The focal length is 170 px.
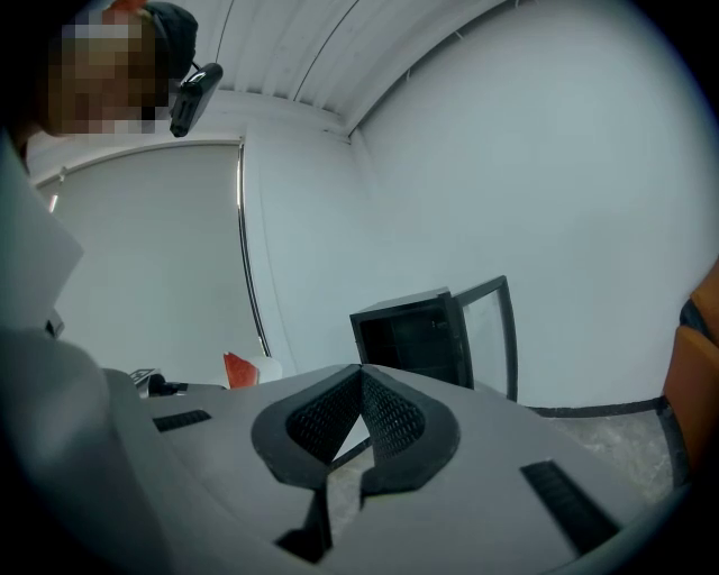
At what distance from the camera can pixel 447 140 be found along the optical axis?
93.3 centimetres

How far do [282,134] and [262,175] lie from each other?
580mm

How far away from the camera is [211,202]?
0.901 metres

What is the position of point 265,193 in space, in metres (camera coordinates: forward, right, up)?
(0.966, -0.624, 0.603)

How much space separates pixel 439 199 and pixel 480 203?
11.64 inches

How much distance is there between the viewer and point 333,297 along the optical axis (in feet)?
3.593

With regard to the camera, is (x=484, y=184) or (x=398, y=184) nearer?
(x=484, y=184)

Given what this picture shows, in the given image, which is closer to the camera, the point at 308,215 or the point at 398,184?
the point at 308,215

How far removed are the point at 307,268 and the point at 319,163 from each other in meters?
0.987

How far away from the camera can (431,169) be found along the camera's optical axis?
1086 millimetres

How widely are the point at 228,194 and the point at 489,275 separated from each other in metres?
1.875

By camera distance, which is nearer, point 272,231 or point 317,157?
point 272,231

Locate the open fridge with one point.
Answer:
(416, 331)

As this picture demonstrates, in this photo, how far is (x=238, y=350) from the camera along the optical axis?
86.5cm

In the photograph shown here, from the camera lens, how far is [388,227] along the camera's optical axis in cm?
150.0

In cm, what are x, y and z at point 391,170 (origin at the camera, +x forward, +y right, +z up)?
(136.7, 29.2, 104.5)

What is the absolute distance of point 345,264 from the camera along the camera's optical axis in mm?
1206

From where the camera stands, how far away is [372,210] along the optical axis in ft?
4.926
